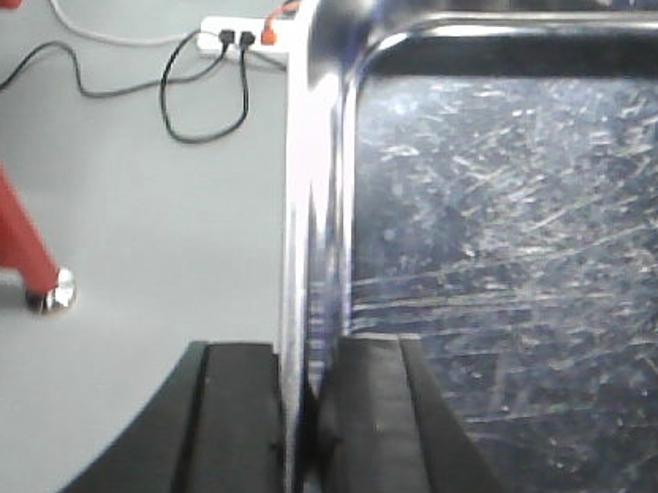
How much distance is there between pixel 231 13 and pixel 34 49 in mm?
407

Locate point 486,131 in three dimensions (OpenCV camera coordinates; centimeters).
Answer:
(4.6, -3.4, 22.9)

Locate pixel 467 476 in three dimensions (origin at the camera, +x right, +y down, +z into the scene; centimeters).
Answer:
(1.5, 2.4, 8.7)

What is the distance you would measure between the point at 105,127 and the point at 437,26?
50.39 inches

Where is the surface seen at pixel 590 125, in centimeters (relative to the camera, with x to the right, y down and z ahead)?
(7.7, -3.6, 23.2)

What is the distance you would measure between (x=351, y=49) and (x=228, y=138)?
1.209 metres

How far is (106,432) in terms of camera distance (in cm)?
113.1

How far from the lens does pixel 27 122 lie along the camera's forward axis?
4.682ft

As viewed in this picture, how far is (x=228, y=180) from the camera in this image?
1357 millimetres

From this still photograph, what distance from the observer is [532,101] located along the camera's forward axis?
0.233 meters

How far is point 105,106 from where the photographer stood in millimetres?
1449

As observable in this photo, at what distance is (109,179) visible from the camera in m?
1.359

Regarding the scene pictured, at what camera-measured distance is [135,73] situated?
58.81 inches

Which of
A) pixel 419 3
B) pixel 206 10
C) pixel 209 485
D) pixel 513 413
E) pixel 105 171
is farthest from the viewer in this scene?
pixel 206 10

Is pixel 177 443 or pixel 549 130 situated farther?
pixel 549 130

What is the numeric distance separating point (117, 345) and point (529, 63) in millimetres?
1052

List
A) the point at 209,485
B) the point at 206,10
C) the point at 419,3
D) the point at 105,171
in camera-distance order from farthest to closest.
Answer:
the point at 206,10 > the point at 105,171 > the point at 419,3 > the point at 209,485

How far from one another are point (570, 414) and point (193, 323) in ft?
3.445

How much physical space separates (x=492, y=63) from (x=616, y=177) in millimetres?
48

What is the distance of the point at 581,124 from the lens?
23.2 centimetres

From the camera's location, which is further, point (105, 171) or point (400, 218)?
point (105, 171)

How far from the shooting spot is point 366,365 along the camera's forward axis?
0.108 metres

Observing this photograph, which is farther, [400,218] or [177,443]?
[400,218]
